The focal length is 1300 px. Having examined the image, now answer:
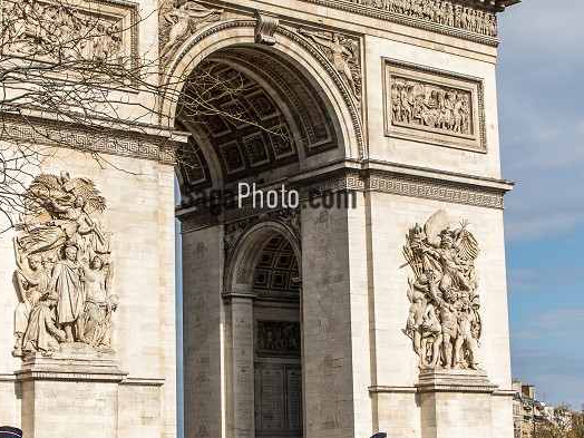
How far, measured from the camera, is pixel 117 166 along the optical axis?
1113 inches

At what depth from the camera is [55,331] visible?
2675 cm

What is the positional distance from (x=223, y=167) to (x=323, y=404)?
325 inches

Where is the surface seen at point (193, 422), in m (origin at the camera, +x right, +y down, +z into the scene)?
(-2.77, 5.71, 36.45)

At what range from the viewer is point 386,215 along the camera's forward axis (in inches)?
1295

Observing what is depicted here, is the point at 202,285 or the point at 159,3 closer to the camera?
the point at 159,3

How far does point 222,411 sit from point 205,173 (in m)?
7.10

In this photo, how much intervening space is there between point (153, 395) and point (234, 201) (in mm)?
9736

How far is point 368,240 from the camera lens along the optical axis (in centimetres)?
3262

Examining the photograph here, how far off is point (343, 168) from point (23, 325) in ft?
31.9

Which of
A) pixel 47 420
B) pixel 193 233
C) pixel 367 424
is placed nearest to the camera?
pixel 47 420

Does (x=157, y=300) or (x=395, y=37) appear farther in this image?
(x=395, y=37)

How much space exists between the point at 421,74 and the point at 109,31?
1898 centimetres

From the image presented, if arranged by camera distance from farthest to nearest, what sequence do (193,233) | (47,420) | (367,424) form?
1. (193,233)
2. (367,424)
3. (47,420)

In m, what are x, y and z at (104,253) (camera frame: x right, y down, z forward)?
(-4.03, 0.74, 27.82)

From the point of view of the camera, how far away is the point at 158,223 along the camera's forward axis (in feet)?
95.6

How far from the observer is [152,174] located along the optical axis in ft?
95.3

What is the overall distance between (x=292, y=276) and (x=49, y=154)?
12192mm

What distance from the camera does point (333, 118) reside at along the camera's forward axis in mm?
32959

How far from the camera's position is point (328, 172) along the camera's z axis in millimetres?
32978

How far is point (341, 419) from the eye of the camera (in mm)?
32000

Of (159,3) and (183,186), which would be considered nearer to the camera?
(159,3)

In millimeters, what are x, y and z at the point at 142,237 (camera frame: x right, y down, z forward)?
(-3332, 418, 28796)
